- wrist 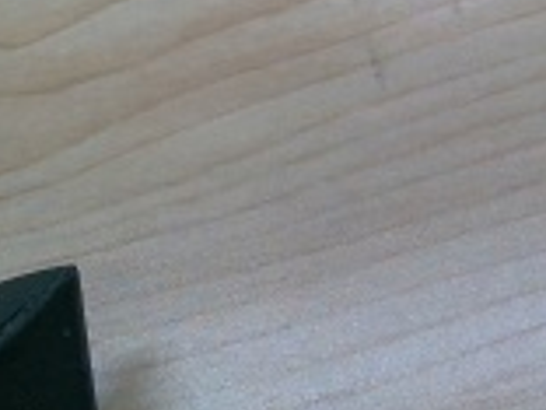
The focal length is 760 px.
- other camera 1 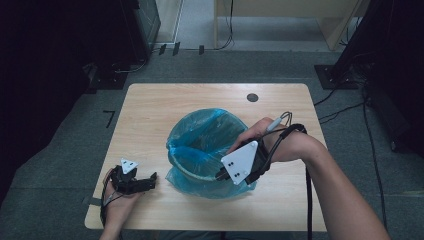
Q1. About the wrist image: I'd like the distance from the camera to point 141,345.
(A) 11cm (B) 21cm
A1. A

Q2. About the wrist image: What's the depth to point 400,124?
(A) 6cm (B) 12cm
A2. B

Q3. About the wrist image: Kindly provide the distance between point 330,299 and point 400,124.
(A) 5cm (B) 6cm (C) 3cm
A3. C

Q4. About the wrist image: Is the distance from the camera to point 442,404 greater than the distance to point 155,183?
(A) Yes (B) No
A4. B

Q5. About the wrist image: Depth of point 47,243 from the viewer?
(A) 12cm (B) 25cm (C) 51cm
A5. A

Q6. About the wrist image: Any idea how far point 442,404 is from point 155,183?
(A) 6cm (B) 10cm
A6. A

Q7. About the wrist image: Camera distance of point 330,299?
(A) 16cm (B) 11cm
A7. B

